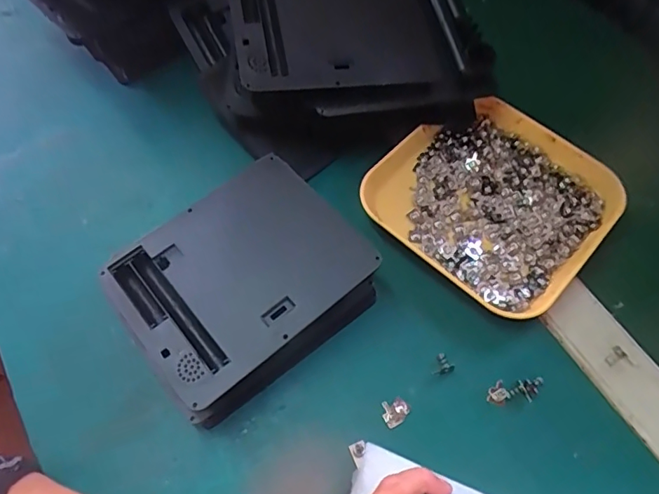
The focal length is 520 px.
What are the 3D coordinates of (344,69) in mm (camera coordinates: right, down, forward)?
(10, -119, 348)

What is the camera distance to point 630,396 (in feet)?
1.00

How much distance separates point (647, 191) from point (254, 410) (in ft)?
1.06

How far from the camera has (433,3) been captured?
374mm

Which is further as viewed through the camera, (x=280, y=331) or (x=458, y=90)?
(x=458, y=90)

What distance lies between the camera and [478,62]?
14.10 inches

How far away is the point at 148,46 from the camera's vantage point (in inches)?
17.85

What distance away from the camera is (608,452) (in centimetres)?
29.5

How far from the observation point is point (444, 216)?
0.36 metres

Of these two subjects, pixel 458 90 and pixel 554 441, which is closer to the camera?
pixel 554 441

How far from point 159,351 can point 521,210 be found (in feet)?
0.82

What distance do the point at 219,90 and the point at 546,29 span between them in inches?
11.88

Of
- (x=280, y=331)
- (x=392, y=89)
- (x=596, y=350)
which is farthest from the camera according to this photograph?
(x=392, y=89)

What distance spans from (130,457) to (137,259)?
11.4cm

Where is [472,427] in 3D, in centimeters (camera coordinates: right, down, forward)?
(8.4, 10.6, 30.4)

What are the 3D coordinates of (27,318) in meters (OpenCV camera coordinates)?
(-0.203, 0.048, 0.349)

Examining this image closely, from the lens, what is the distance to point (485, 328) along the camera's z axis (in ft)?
1.05

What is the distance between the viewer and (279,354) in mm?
285

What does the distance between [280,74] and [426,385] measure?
21.8 centimetres

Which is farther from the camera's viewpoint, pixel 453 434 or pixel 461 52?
pixel 461 52

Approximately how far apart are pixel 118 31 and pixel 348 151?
0.656 feet

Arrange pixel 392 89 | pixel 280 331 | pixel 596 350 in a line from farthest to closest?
pixel 392 89 → pixel 596 350 → pixel 280 331

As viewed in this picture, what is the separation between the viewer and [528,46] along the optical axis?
1.529ft
